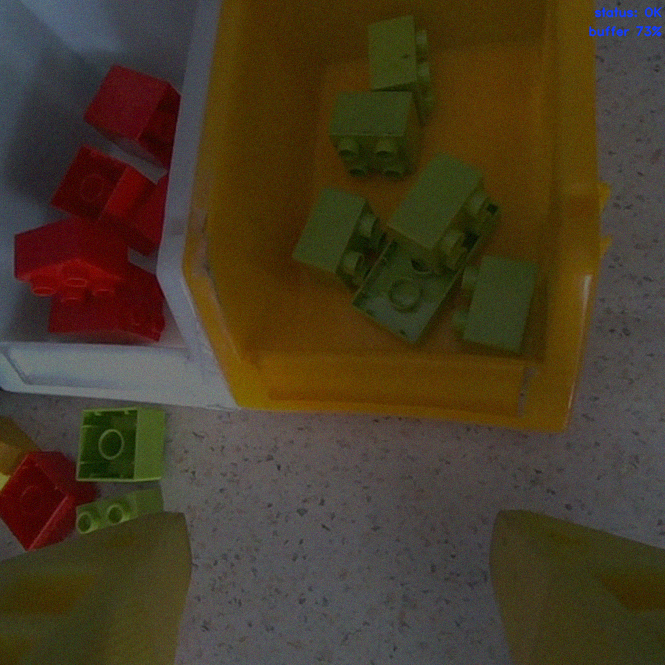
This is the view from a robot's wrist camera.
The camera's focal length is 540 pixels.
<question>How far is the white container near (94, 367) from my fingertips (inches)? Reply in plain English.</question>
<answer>The white container near (94, 367) sits 6.5in from the gripper's fingertips.</answer>
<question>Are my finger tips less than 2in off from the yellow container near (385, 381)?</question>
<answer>no</answer>
